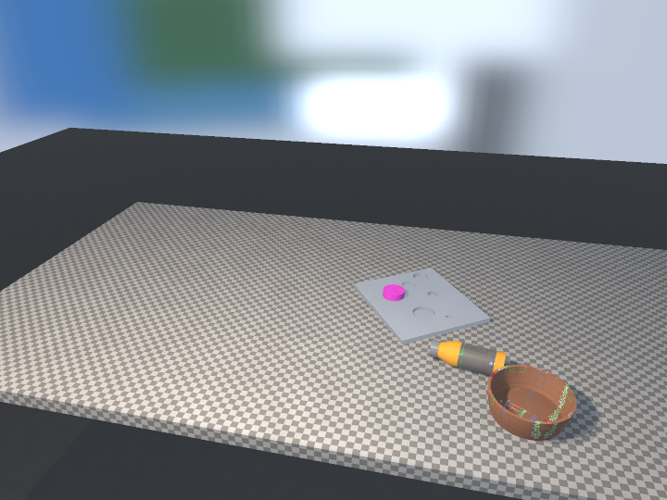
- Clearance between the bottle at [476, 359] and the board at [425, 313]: 43mm
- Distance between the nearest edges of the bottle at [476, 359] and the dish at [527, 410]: 7mm
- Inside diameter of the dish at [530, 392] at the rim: 119mm
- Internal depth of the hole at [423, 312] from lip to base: 6mm
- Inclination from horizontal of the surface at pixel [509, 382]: 75 deg
